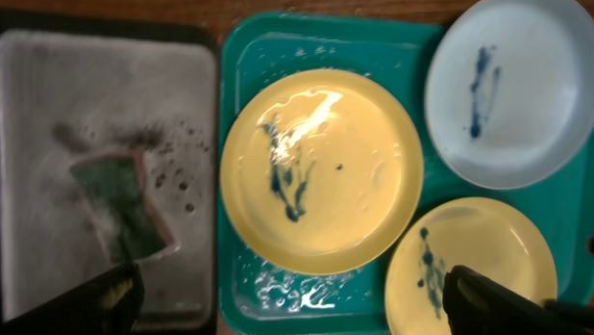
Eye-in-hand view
Camera distance of pixel (233, 303) in centimeters? Format: JSON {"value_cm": 29.7}
Pixel (135, 37) is how far from the camera in centimeters? Format: JSON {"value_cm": 26.0}
Pixel (275, 214) is how far from the camera in centimeters? Format: JSON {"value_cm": 29.5}
How far apart are pixel (47, 225) and pixel (275, 214) in real space, point to point in centimeters? Format: JSON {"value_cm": 19.6}
